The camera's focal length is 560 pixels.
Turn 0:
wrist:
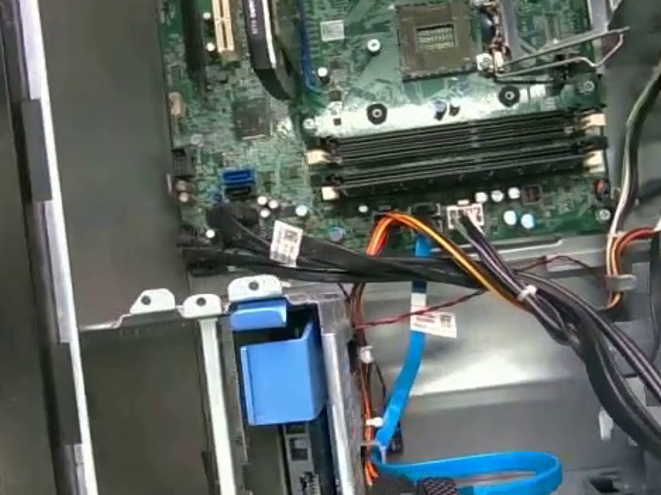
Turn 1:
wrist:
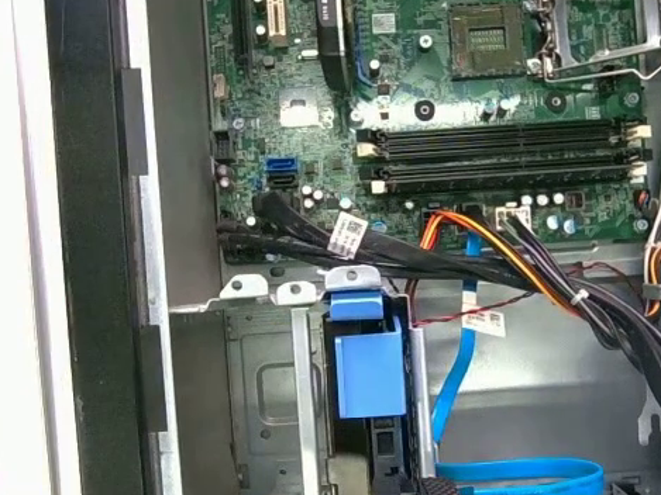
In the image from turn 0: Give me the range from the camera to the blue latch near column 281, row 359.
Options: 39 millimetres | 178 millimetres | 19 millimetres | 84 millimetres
178 millimetres

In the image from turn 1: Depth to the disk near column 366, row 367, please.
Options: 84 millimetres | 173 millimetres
173 millimetres

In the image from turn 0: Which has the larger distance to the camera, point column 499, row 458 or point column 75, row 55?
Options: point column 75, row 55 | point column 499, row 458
point column 75, row 55

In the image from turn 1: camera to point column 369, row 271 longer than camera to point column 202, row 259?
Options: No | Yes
No

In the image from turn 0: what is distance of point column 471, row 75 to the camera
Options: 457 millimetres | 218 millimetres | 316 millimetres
316 millimetres

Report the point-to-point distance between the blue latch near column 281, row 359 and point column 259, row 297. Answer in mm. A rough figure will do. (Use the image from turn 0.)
21 millimetres

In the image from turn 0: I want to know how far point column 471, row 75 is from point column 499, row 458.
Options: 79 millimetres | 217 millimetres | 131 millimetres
217 millimetres

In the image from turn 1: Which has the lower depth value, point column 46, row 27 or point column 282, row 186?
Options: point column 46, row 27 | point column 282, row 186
point column 46, row 27

